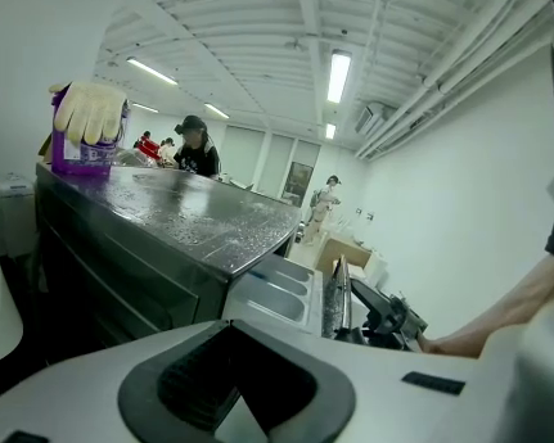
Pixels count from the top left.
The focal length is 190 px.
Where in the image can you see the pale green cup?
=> I don't see a pale green cup.
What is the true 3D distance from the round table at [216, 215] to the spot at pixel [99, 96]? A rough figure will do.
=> I can't spot any round table.
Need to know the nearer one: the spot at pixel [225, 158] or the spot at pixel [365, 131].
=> The spot at pixel [365, 131] is closest.
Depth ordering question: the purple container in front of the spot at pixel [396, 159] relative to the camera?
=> yes
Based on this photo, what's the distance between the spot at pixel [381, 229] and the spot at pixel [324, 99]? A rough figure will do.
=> Best guess: 2.4 meters.
